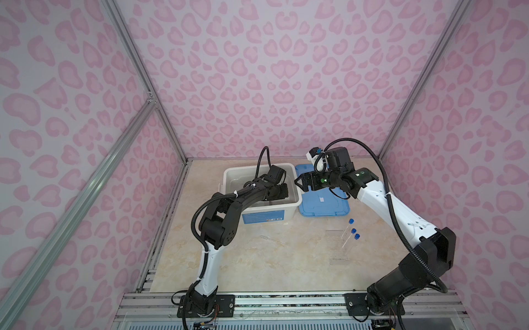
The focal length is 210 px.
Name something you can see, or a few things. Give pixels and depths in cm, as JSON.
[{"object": "clear test tube rack", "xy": [347, 239], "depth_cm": 83.2}, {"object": "clear plastic pipette", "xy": [262, 236], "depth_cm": 92.4}]
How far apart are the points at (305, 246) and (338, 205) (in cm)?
27.0
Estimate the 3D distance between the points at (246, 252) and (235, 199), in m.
0.39
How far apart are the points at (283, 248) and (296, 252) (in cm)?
5.5
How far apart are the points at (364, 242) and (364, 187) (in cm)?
47.5
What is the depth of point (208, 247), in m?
0.58
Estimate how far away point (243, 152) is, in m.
1.24
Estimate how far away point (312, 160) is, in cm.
73.4
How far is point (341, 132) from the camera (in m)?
1.14
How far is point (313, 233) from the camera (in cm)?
93.1
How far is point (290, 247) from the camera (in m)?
0.89
